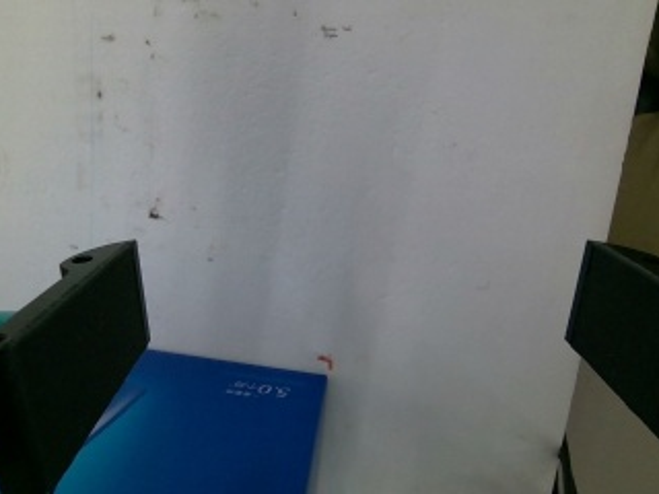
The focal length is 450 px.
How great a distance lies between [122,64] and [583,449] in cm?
36.8

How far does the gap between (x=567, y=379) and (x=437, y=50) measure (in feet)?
0.66

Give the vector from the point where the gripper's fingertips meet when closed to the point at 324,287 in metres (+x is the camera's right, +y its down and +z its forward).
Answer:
(-0.010, 0.016, 0.150)

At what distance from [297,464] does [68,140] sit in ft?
0.73

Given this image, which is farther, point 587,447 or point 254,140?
point 587,447

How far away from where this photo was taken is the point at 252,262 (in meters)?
0.27

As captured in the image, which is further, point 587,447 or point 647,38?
point 587,447

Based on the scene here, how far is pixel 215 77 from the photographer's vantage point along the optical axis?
0.25 meters

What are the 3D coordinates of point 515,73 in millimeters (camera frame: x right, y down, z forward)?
(98, -92, 237)

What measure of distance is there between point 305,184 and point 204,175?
0.196 ft

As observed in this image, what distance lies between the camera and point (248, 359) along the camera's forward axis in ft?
0.90

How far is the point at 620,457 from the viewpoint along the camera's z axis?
0.947 feet

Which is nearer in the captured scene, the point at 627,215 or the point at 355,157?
the point at 355,157

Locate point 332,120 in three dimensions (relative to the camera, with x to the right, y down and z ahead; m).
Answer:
(0.001, -0.070, 0.249)

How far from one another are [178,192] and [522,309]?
211 millimetres

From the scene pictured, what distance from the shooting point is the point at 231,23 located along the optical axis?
0.24m

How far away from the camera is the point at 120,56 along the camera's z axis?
0.25 m

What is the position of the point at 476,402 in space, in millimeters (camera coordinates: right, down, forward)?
(87, 93, 268)

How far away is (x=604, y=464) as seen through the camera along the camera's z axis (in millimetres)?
289

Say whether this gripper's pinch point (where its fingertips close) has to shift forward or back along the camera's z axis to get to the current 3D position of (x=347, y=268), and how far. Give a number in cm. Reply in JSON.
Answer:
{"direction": "forward", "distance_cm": 14.8}

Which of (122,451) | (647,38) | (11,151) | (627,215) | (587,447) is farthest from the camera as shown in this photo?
(627,215)

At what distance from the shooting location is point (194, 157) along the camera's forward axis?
25.8cm

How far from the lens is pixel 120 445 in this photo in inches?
7.63

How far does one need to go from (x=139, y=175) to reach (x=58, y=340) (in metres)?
0.21

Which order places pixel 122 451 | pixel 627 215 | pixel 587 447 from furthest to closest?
pixel 627 215
pixel 587 447
pixel 122 451

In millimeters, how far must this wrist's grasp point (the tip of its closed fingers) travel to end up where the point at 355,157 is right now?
149

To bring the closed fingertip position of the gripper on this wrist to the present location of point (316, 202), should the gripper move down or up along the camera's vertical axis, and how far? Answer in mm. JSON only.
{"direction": "up", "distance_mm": 33}
